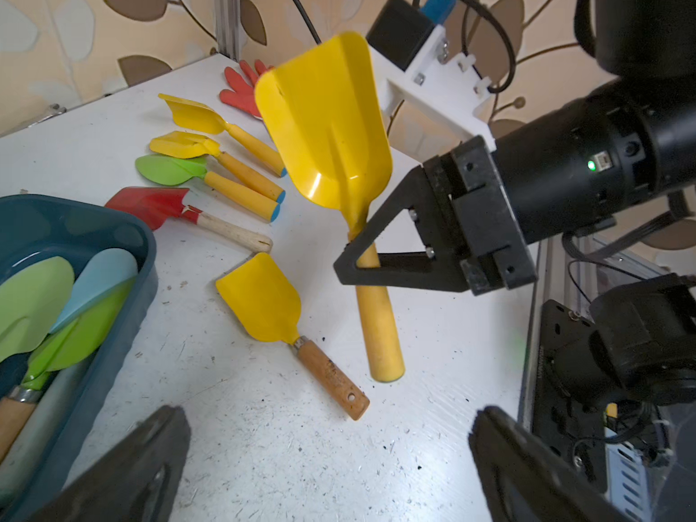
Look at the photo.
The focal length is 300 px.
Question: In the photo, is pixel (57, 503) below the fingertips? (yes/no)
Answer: yes

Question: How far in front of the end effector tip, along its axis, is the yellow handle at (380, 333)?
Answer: 89 millimeters

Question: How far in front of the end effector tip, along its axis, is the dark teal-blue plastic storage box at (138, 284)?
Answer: 153 millimeters

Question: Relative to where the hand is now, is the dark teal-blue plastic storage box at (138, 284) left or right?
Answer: left

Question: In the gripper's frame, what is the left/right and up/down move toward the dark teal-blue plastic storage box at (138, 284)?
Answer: left by 162 millimeters / down by 52 millimeters

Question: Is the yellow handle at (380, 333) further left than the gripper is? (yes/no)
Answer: no

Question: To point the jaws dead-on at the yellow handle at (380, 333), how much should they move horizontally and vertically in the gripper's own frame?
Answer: right by 32 millimeters / down by 45 millimeters

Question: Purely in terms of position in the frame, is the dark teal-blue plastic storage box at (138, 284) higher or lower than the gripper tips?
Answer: higher

